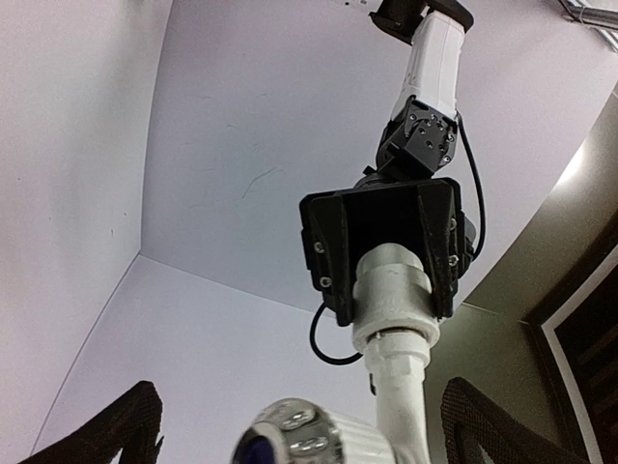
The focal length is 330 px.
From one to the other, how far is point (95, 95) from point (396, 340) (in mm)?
520

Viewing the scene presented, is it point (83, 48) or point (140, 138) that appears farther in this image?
point (140, 138)

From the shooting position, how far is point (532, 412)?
104.0cm

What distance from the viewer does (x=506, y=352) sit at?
4.199ft

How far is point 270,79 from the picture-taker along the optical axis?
612 mm

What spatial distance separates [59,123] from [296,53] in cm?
43.7

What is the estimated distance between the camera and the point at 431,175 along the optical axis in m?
0.268

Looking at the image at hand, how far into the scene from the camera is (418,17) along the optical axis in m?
0.354

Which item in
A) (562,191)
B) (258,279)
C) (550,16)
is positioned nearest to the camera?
(550,16)

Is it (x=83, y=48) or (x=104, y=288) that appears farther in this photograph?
(x=104, y=288)

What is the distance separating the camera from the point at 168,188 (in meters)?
0.776

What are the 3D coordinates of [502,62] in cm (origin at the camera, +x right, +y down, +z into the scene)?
(40.9, -34.7, 53.2)

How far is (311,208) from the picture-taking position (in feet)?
0.578

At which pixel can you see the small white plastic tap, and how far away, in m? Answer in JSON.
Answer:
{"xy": [401, 388], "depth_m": 0.106}

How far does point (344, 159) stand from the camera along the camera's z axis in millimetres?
713

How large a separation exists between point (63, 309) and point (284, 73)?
24.50 inches

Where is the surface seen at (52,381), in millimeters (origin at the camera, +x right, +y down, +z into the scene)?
(-494, 294, 486)

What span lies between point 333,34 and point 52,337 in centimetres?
76.9
